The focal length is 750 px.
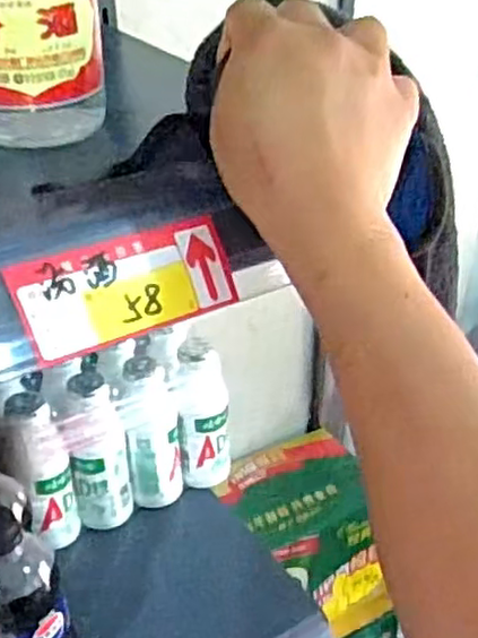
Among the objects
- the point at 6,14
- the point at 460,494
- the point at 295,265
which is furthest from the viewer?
the point at 6,14

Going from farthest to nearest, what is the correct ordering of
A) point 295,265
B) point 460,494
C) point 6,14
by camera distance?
point 6,14 > point 295,265 > point 460,494

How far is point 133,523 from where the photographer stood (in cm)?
67.4

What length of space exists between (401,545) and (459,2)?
2.955 ft

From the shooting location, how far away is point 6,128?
0.403 m

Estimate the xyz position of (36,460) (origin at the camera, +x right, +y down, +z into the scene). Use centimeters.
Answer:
(-16.0, 11.5, 59.9)

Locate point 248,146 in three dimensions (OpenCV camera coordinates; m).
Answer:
(0.004, -0.062, 0.294)

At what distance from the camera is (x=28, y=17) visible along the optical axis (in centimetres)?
35.1

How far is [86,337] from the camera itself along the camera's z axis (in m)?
0.296

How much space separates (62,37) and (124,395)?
33.1 cm

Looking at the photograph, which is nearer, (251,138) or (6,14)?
(251,138)

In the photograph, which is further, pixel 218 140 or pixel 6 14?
pixel 6 14

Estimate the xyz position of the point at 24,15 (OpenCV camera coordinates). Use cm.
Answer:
(-8.9, -12.4, 35.0)

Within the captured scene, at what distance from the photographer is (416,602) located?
0.839 ft

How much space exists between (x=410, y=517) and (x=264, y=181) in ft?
0.438

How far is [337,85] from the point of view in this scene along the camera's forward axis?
0.294 meters

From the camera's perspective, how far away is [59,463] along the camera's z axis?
61.4 centimetres

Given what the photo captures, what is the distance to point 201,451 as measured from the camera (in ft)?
2.239

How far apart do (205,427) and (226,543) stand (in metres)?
0.106

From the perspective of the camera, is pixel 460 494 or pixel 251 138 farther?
pixel 251 138

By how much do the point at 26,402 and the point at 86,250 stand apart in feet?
1.054

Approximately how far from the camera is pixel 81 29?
37.0cm

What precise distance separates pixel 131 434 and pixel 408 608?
416 millimetres
